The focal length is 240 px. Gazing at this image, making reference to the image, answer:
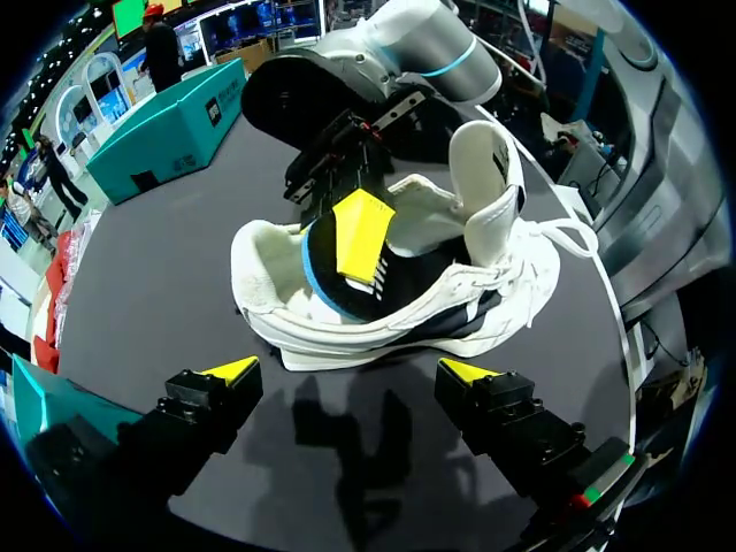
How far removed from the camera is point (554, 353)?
19.1cm

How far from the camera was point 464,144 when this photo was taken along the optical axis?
0.10 meters

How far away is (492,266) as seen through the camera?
0.12 m

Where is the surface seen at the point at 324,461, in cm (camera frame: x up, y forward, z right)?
(-15.2, 15.4, -2.9)

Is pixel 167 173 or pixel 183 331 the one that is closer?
pixel 183 331

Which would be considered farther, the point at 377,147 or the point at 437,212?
the point at 437,212

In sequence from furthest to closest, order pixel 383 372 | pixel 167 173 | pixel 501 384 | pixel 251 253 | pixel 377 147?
pixel 167 173 > pixel 383 372 > pixel 377 147 > pixel 251 253 > pixel 501 384

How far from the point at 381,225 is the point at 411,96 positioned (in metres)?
0.08

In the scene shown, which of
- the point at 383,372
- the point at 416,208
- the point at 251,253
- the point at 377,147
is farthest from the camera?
the point at 383,372

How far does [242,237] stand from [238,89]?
23.24 inches

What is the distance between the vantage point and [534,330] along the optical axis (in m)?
0.20

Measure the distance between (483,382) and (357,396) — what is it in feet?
0.45

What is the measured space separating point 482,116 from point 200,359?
708 mm

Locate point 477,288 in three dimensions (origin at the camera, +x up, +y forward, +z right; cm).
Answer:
(-0.7, 11.8, 6.2)

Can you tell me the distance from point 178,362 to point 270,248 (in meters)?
0.18

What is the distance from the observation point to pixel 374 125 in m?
0.13

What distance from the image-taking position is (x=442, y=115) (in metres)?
0.43

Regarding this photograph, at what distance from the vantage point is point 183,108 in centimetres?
23.1

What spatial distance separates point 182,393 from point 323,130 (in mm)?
167

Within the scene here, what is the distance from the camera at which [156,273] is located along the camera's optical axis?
23.9cm

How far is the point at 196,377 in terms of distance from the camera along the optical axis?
0.06 metres

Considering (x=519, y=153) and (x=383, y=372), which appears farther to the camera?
(x=519, y=153)

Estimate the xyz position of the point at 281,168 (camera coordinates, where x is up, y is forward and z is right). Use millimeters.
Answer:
(158, 321, -117)
